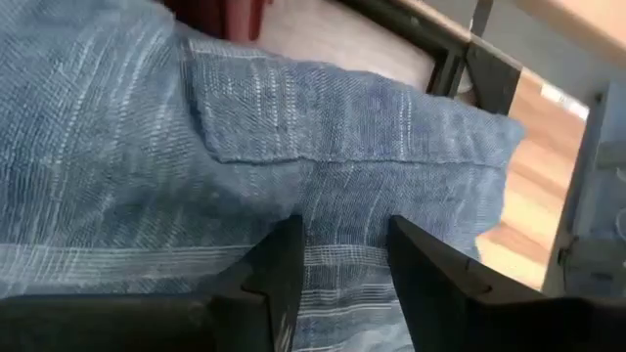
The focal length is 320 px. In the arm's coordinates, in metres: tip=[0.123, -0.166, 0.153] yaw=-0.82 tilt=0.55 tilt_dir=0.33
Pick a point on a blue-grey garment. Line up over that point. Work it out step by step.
Blue-grey garment: pixel (183, 137)
Spot straight below the gripper: (344, 231)
Gap right in the picture: about -0.052 m
Gap up in the picture: about 0.027 m
Picture right, in the arm's axes = (cos(yaw), sin(yaw)) = (cos(-0.82), sin(-0.82)) = (0.682, -0.731)
Picture up, in the arm's axes = (-sin(yaw), cos(yaw)) = (0.731, 0.682)
Move = gap right * picture right + gap up * picture up = -0.052 * (0.682, -0.731) + 0.027 * (0.731, 0.682) = (-0.016, 0.056) m
Goal = tip + move = (0.123, -0.166) + (-0.016, 0.056) = (0.107, -0.110) m
Length of the move = sqrt((-0.016)^2 + 0.056^2) = 0.058 m
Lined up to begin with (within 0.02 m)? 0.058 >= 0.02, so no
